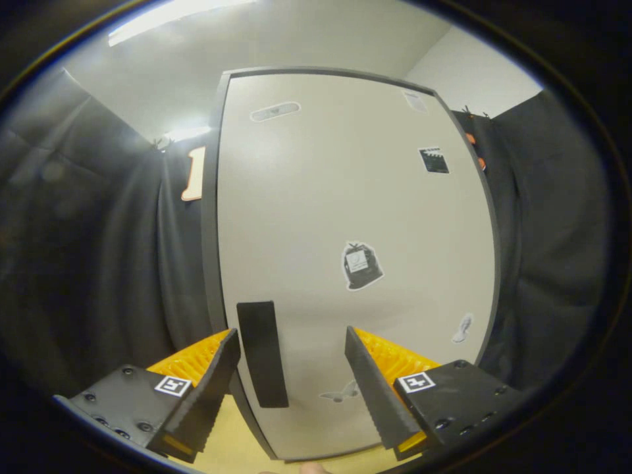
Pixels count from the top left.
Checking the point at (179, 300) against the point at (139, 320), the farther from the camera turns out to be the point at (179, 300).
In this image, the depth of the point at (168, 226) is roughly 746 millimetres.
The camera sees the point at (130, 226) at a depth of 592 millimetres.
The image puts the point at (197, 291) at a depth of 715 millimetres.
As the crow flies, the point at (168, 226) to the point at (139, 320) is 457 millimetres.
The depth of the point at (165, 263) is 712 millimetres.
